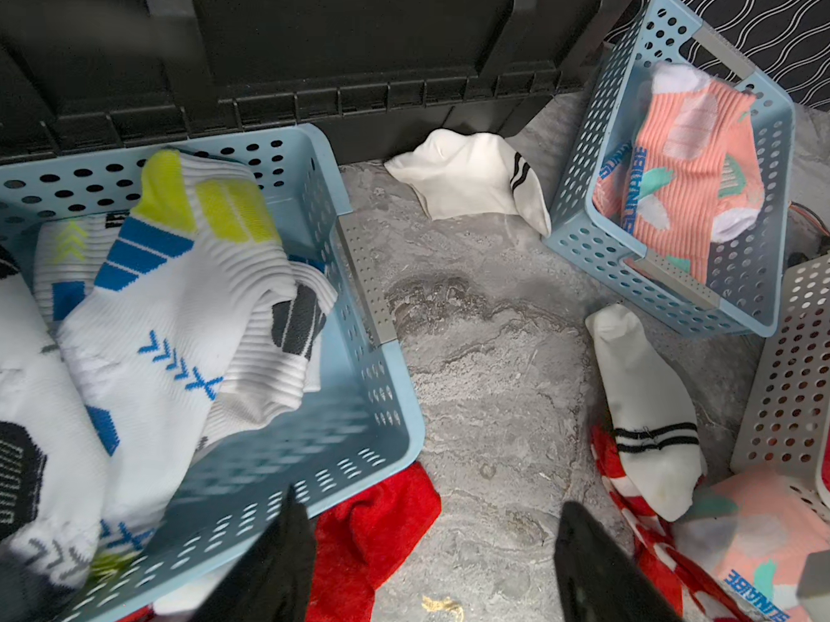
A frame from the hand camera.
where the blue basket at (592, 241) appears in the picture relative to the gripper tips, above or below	Above.
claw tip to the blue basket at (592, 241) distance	0.316 meters.
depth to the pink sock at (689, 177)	0.409 meters.
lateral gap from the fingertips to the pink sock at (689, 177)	Right: 0.247 meters.
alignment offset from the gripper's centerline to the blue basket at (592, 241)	Right: 0.136 meters, down: 0.040 meters.
